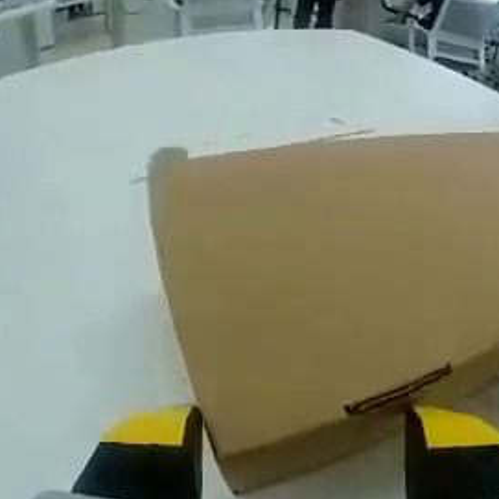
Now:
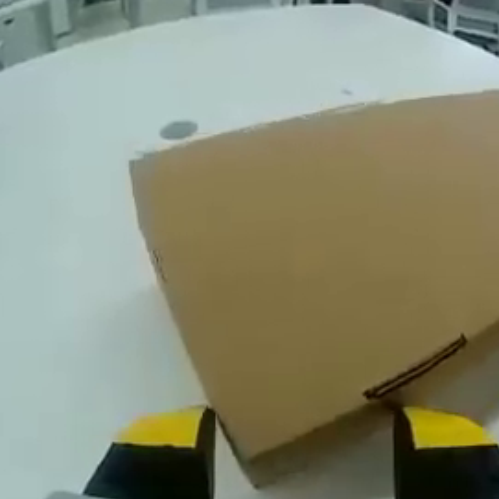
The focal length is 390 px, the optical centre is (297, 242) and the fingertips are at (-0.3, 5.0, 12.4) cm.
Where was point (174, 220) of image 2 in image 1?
[184, 230]
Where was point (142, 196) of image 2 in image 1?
[158, 204]
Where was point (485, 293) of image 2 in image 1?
[479, 326]
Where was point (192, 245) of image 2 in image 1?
[199, 257]
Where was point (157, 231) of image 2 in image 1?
[168, 239]
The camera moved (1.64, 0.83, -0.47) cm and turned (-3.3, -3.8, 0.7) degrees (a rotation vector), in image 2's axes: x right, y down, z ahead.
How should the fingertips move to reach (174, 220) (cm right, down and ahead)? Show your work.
Same point in image 1: (184, 230)
Lens distortion: small
With the camera's turn undone = (184, 230) rotated by (3.3, 3.8, -0.7) degrees = (211, 209)
Disparity in x = 211 - 174 = 37 px
Pixels from centre = 211 - 297 = -86 px
Depth = (focal length · move right - pixels from centre · move ahead) / disparity = (390 · 1.64 - (-86) · (-0.47)) / 37 = (639.6 - 40.42) / 37 = 599.18 / 37 = 16.2 cm
Right of the camera ≈ -5.3 cm
Down from the camera ≈ -1.0 cm
Offset = (right, down, depth) - fingertips = (-5.3, -1.0, 16.2) - (-0.3, 5.0, 12.4) = (-5.0, -6.0, 3.8) cm
Between the fingers? no
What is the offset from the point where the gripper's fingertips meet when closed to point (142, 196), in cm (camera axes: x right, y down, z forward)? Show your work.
Same point in image 1: (158, 204)
Lens distortion: too large to triangulate
Estimated depth ≈ 16.4 cm
Right of the camera ≈ -7.0 cm
Down from the camera ≈ -2.1 cm
Offset = (right, down, depth) - fingertips = (-7.0, -2.1, 16.4) - (-0.3, 5.0, 12.4) = (-6.7, -7.1, 4.0) cm
Between the fingers? no
